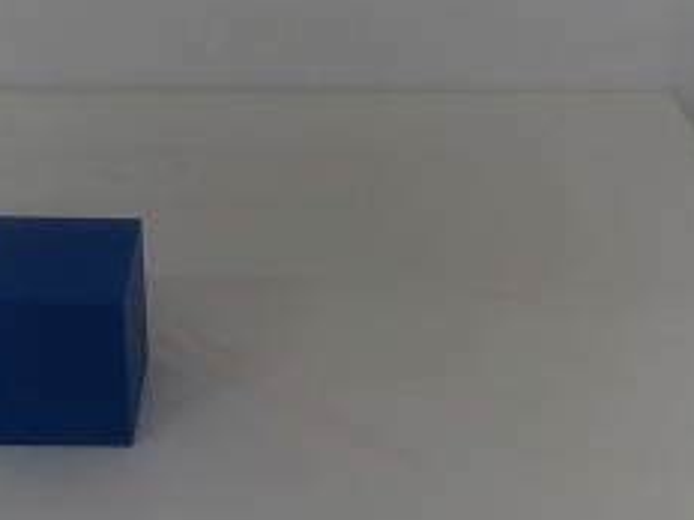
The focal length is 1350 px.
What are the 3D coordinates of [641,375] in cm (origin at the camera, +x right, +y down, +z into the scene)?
(9.8, 3.8, 45.5)

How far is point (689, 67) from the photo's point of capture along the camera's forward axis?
675 millimetres

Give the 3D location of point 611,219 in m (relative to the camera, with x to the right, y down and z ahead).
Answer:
(0.108, -0.016, 0.556)

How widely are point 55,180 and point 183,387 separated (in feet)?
0.540

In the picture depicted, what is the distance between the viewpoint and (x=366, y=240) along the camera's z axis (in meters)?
0.531

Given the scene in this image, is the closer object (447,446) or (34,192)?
(447,446)

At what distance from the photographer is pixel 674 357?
46.5 cm

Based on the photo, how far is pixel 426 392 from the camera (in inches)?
17.29

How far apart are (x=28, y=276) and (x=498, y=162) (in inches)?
10.65

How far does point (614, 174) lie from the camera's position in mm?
594

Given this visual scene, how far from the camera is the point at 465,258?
0.522m

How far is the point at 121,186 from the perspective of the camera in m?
0.563

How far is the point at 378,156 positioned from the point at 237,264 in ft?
0.386

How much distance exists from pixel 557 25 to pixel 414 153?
113 mm

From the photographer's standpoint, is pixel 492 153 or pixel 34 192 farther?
pixel 492 153

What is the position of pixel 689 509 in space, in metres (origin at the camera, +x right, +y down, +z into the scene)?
(0.098, 0.072, 0.392)

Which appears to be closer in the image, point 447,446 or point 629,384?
point 447,446

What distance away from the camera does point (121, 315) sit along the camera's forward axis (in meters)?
0.381

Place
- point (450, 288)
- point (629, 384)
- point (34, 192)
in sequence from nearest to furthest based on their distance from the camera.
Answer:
1. point (629, 384)
2. point (450, 288)
3. point (34, 192)

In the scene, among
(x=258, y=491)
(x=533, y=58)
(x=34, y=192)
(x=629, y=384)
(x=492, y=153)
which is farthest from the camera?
(x=533, y=58)

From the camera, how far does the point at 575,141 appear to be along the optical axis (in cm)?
62.5

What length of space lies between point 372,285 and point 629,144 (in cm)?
18.4
